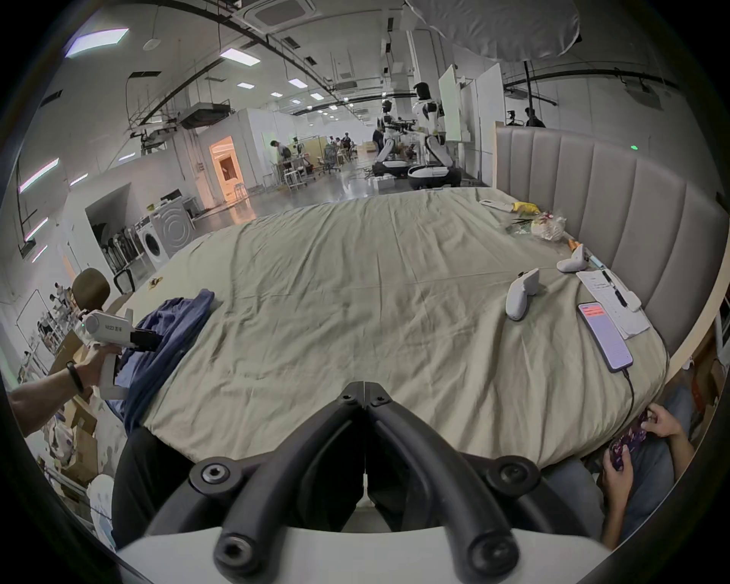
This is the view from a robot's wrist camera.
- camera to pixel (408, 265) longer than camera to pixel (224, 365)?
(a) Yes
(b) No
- a
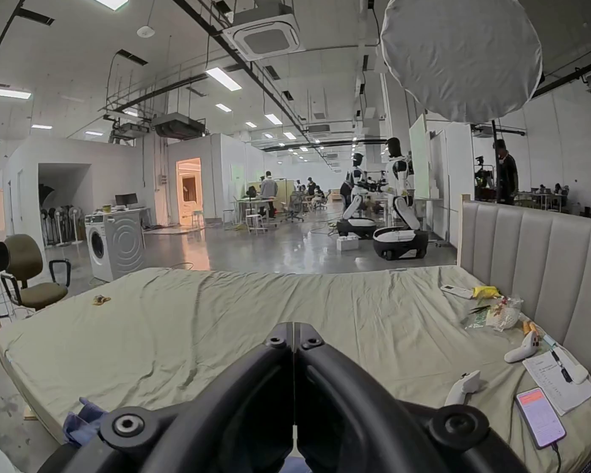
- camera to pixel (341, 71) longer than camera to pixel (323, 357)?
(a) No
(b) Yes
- b
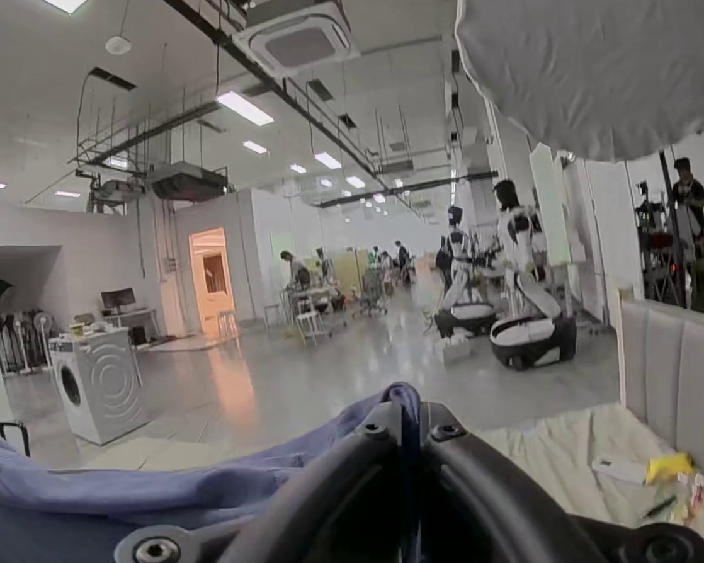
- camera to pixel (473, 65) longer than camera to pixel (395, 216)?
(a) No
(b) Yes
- a
